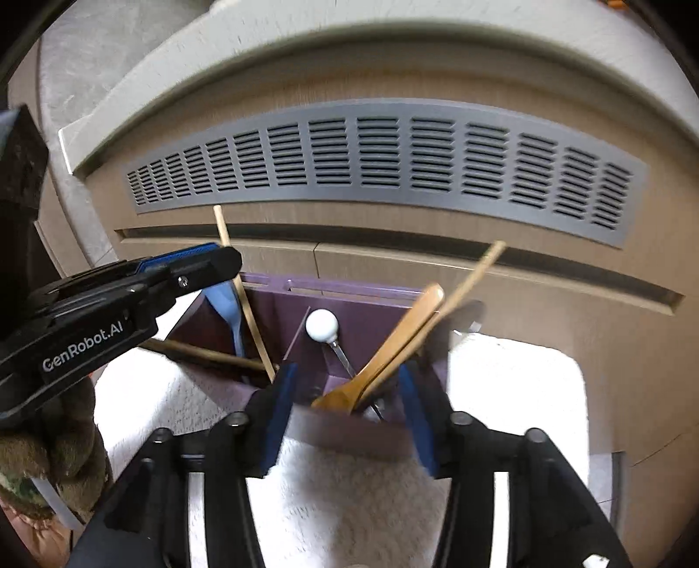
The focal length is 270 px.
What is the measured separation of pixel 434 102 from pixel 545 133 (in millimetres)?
84

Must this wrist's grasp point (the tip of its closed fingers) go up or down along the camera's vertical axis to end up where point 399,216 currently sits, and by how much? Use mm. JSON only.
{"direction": "up", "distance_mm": 102}

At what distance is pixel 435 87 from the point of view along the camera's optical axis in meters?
0.13

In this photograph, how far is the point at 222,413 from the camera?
0.706ft

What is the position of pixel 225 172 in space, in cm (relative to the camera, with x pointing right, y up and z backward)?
(-11.8, 12.0, -22.0)

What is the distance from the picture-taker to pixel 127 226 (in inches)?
12.80

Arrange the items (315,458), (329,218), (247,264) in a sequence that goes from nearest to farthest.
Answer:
1. (315,458)
2. (329,218)
3. (247,264)

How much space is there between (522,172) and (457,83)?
0.08 metres

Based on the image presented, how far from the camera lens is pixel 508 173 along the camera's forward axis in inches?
6.11

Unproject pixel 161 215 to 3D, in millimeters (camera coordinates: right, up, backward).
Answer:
(-248, 109, -285)

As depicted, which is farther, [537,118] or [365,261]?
[365,261]

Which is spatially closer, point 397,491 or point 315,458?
point 397,491

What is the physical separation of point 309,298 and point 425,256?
115mm

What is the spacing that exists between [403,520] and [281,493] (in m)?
0.09

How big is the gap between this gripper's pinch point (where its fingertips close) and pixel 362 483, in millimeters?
108

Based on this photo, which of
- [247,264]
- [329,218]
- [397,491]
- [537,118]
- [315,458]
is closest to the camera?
[537,118]

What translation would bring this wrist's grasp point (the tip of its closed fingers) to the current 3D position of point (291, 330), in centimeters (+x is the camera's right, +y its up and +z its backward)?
(-4.5, 1.1, -7.5)

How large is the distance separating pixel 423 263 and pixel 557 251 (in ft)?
0.41

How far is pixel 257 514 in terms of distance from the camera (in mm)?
147

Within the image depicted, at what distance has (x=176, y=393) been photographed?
23.2 cm

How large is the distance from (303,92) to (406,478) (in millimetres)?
298

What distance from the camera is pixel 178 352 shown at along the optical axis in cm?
14.7

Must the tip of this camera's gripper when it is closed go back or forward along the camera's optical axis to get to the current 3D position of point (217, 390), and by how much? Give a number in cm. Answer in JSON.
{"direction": "forward", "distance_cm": 3.6}

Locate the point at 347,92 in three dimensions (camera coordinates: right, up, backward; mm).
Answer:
(0, 145, -151)

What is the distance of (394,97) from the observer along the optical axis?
0.478 ft

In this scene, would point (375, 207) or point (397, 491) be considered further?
point (375, 207)

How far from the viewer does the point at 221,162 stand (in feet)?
0.70
